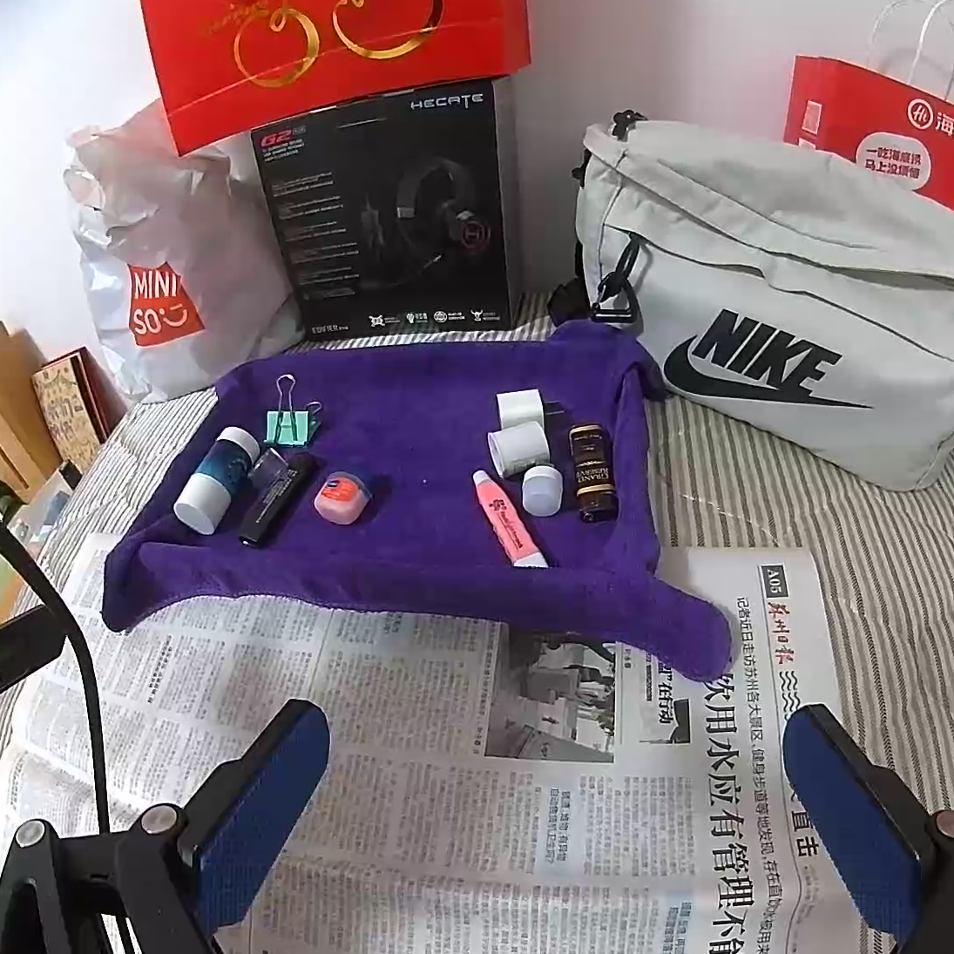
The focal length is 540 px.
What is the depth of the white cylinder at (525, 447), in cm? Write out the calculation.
Physical size ≈ 3.5 cm
Endpoints: (491, 457), (547, 441)
Size in pixels = √((547 - 491)² + (457 - 441)²) = 58 px
Distance from the camera = focal length × physical size / size in pixels = 540 × 3.5 / 58 = 32.6 cm
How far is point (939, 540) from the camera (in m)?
0.30
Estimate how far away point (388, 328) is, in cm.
45.8
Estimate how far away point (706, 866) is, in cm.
19.3
